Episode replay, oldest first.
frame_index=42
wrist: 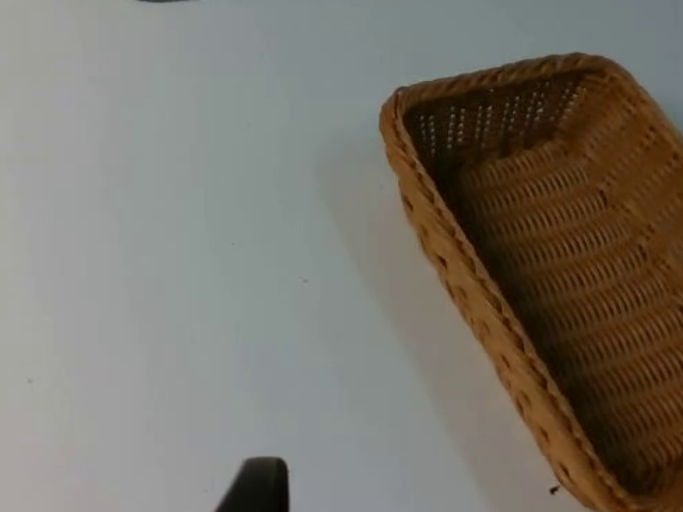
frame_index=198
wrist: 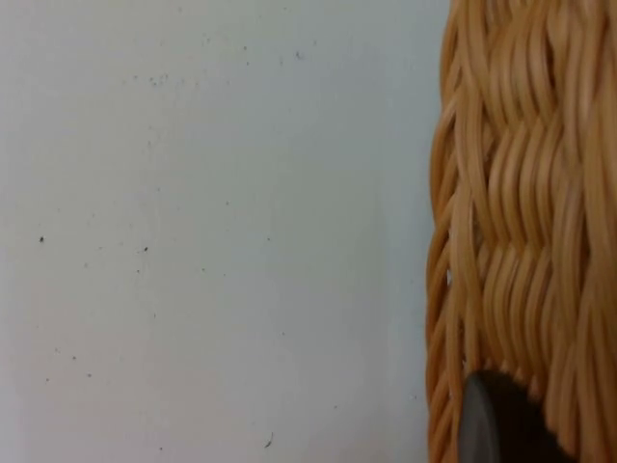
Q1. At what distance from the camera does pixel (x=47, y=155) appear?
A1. Approximately 18.0 centimetres

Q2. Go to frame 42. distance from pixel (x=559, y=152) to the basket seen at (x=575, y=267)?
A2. Approximately 9.9 centimetres

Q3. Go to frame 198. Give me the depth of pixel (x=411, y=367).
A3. Approximately 26.1 centimetres

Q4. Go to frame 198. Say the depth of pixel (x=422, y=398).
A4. Approximately 26.6 centimetres

